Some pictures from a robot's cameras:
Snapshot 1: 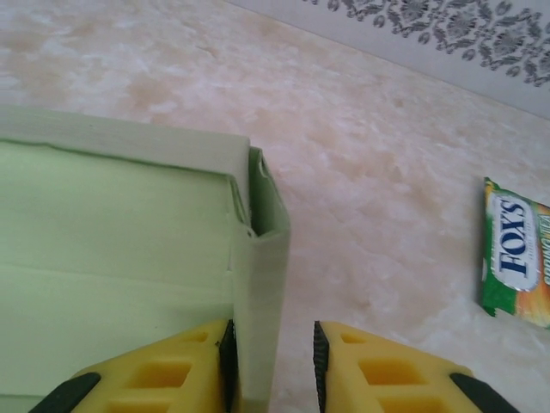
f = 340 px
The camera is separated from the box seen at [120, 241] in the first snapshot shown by 9.8 cm.
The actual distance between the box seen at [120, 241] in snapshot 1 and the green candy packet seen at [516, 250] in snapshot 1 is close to 30.5 cm.
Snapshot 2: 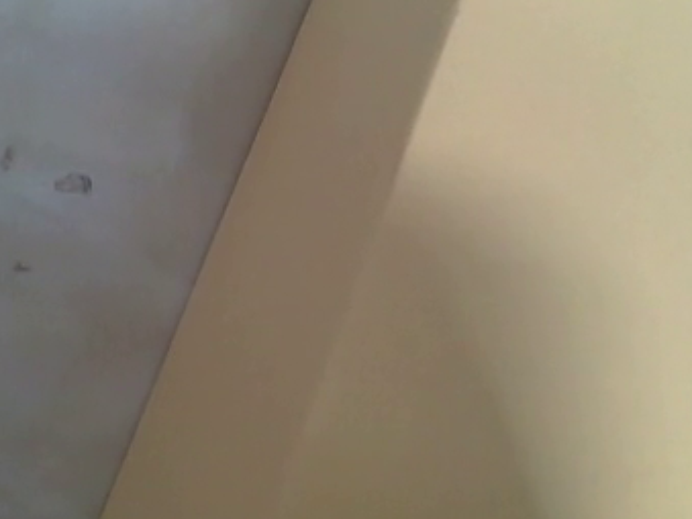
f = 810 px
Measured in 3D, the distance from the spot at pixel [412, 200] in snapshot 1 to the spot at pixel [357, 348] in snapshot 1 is 27.0 cm.
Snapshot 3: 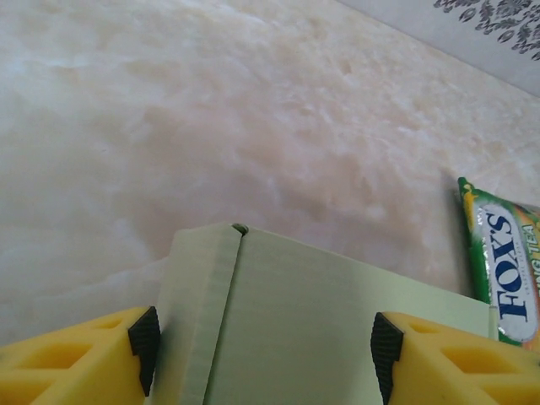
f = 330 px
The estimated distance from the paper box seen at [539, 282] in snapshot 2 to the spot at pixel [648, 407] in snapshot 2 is 2.8 cm.
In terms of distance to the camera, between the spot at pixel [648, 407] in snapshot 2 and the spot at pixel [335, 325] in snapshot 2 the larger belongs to the spot at pixel [648, 407] in snapshot 2.
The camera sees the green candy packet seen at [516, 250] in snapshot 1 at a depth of 27.8 cm.
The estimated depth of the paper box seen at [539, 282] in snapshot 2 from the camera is 10.9 cm.
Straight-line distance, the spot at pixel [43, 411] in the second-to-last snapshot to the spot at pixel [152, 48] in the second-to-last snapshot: 5.5 cm.
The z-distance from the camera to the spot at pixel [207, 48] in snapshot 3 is 22.1 cm.
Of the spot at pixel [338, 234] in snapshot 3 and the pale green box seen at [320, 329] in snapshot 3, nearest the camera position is the pale green box seen at [320, 329] in snapshot 3.
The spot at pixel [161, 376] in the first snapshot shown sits 7.1 cm from the camera.
